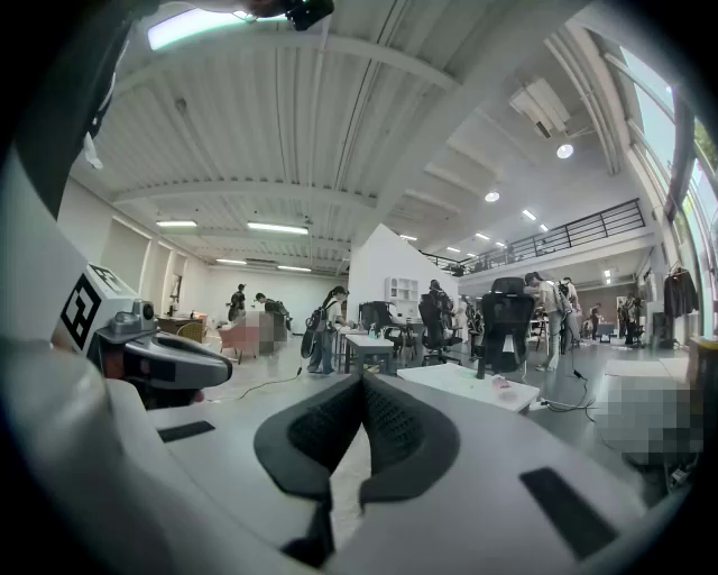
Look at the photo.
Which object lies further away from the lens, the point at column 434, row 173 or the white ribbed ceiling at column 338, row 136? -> The point at column 434, row 173.
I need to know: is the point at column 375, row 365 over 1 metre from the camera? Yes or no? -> Yes.
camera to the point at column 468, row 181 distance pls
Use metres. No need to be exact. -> 5.31 metres.
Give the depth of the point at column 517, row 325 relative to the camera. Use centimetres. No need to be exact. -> 125 centimetres.
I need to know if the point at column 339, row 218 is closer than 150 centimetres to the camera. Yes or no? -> No.
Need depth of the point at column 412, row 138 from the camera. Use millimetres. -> 1438 millimetres.
